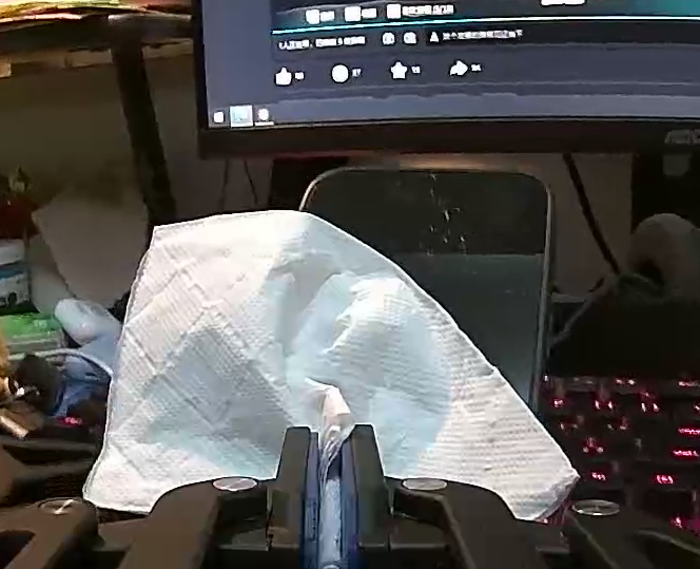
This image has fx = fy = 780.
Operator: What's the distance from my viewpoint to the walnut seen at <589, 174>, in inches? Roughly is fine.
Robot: The camera can't see the walnut from here.
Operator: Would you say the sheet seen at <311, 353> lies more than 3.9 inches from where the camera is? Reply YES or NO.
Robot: YES
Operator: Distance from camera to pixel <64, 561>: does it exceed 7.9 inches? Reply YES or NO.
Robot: NO
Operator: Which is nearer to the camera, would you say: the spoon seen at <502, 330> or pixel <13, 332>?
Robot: I don't see a spoon.
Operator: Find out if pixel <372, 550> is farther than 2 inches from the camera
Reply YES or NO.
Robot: YES
